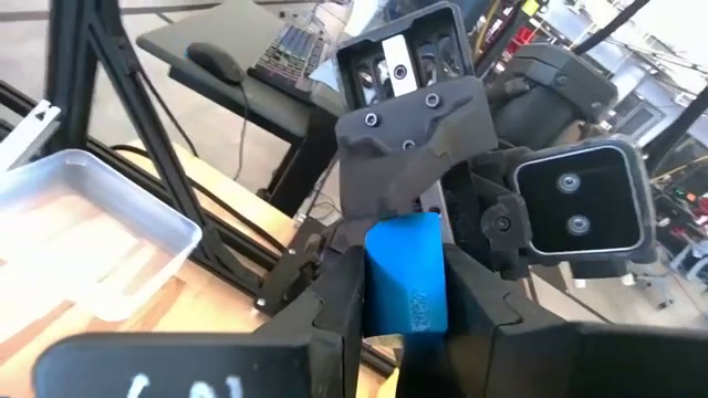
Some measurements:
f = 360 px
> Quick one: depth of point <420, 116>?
Approx. 0.132 m.
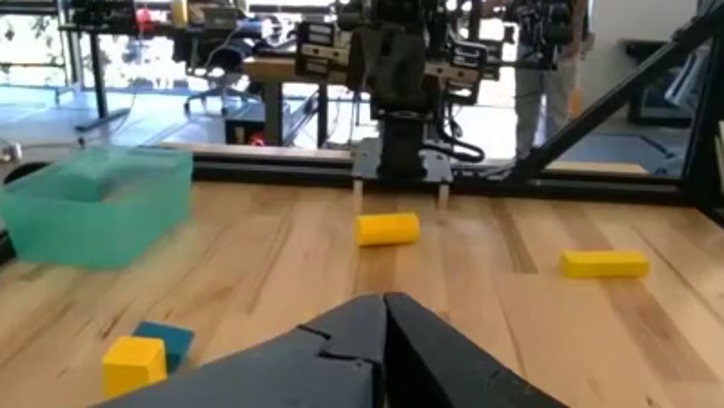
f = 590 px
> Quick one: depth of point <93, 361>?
Approx. 0.388 m.
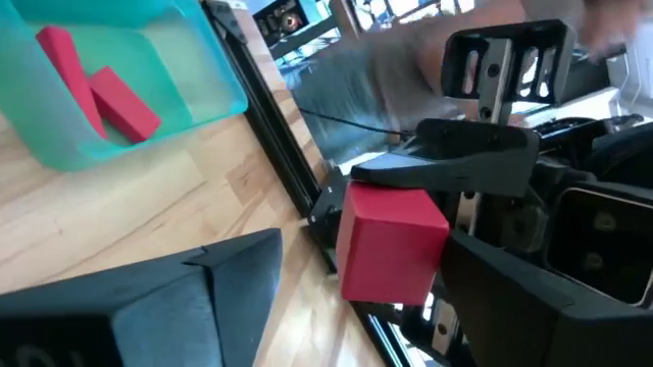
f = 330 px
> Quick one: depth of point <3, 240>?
Approx. 0.187 m.
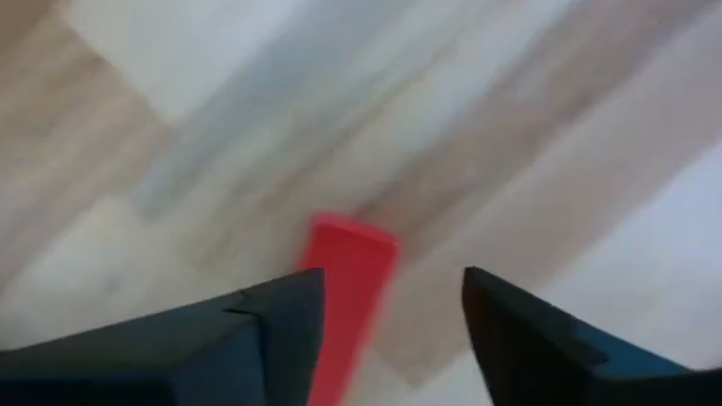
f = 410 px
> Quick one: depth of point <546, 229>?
Approx. 0.153 m.
